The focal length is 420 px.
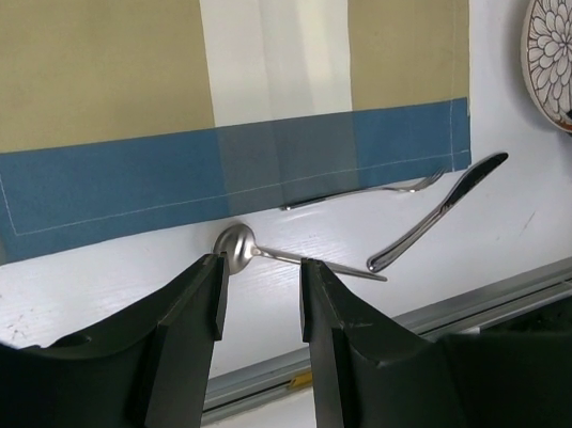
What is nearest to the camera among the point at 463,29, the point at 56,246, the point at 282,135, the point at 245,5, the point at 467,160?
the point at 56,246

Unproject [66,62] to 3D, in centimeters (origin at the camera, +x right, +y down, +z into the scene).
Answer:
(-16.2, -11.2, 30.5)

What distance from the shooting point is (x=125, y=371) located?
62 mm

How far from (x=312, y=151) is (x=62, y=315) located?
26.1cm

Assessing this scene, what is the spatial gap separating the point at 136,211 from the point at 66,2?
0.530 ft

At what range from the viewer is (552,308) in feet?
1.928

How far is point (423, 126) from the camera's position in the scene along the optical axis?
1.470 feet

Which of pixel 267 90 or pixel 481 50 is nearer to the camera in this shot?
pixel 267 90

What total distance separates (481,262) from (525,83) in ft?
0.720

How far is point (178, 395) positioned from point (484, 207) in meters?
0.498

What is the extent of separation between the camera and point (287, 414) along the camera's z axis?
445 mm

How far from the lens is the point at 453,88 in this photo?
45.4 centimetres

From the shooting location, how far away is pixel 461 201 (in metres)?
0.493

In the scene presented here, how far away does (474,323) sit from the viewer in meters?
0.537

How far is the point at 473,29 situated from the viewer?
452 mm

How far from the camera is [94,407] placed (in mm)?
54

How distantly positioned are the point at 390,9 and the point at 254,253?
26.8 centimetres

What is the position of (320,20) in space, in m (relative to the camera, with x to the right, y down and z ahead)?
(0.031, -0.173, 0.378)

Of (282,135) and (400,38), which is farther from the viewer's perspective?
(400,38)

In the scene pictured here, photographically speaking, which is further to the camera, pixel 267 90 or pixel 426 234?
pixel 426 234

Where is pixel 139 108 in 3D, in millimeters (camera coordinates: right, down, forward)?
(-116, -84, 332)

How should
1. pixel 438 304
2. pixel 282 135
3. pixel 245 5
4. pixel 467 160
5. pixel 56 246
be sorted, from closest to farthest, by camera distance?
pixel 56 246 → pixel 245 5 → pixel 282 135 → pixel 467 160 → pixel 438 304

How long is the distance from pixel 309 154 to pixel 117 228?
0.606 ft
